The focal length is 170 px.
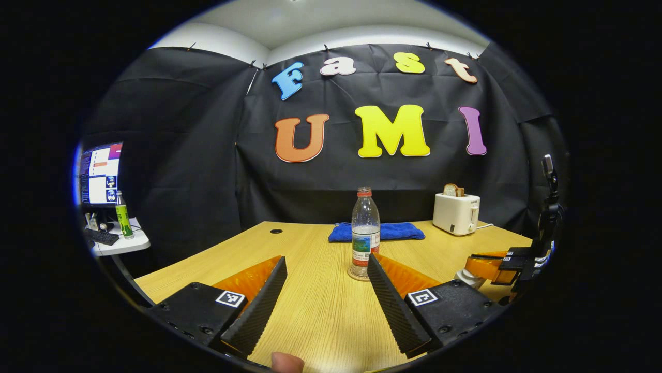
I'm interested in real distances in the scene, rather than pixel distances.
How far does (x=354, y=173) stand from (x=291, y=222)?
0.408 m

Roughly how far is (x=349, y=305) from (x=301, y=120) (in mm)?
881

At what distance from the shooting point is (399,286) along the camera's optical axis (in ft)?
0.275

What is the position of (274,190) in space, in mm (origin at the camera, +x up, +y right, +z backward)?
(-2, -274, -791)

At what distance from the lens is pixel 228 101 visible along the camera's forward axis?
74.3 centimetres

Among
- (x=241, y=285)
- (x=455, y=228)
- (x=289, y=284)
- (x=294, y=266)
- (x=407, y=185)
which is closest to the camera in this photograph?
(x=241, y=285)

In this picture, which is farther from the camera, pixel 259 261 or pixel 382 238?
pixel 382 238

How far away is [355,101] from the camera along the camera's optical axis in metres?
0.720

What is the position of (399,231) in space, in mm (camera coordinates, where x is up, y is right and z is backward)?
(-163, 243, -524)

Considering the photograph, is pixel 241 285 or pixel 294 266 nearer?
pixel 241 285

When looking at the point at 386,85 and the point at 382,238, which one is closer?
the point at 382,238

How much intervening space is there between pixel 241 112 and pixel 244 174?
0.483 m

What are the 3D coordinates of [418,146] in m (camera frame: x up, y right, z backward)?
(0.231, 0.415, -0.669)

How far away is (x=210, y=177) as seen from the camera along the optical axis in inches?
26.56

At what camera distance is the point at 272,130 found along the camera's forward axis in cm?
82.2

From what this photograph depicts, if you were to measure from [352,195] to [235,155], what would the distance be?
27.68 inches

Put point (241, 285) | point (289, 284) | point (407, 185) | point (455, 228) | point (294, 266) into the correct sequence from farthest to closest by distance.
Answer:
1. point (407, 185)
2. point (455, 228)
3. point (294, 266)
4. point (289, 284)
5. point (241, 285)

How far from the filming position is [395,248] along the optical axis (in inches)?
17.24

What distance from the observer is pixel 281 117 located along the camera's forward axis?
0.819 metres

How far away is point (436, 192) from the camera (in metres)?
0.665

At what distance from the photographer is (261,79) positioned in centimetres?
88.9

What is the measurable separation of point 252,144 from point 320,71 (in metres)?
0.668

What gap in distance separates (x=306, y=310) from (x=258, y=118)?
1032 mm
